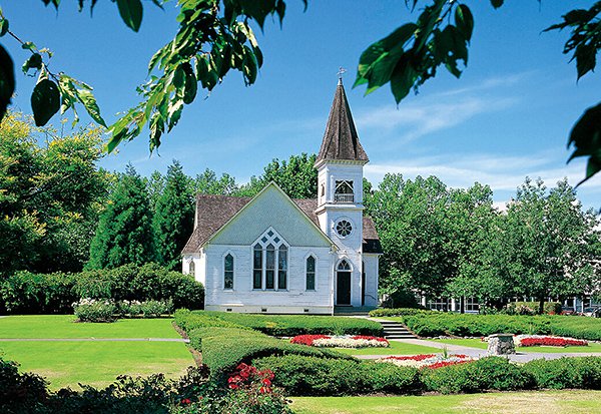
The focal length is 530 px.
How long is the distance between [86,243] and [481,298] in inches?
1516

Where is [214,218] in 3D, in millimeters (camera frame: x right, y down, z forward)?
(-6020, 774, 37125)

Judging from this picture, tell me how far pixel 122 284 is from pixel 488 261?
24.0 metres

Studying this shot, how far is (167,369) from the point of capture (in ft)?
46.9

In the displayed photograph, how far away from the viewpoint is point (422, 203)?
44.7m

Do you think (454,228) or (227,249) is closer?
(227,249)

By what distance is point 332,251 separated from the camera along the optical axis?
34.6m

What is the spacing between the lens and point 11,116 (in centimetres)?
1370

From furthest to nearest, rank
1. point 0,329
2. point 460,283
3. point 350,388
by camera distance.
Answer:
point 460,283 → point 0,329 → point 350,388

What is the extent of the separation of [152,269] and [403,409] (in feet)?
79.3

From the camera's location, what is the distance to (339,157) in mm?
36844

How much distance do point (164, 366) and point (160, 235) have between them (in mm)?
37018

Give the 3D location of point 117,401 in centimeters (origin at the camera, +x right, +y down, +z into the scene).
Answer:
(-290, 308, 838)

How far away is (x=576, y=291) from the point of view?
3369 cm

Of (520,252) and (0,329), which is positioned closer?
(0,329)

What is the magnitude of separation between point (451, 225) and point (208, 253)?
2227 cm

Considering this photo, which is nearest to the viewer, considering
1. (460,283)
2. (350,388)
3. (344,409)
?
(344,409)

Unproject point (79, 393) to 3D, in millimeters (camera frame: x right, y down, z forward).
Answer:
(-4162, 3511, 9953)

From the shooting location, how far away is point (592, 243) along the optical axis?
34.6 m

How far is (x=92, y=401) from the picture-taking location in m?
8.16

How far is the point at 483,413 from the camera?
10.4 meters

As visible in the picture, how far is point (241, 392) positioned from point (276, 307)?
24.7 meters

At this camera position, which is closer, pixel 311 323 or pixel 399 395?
pixel 399 395
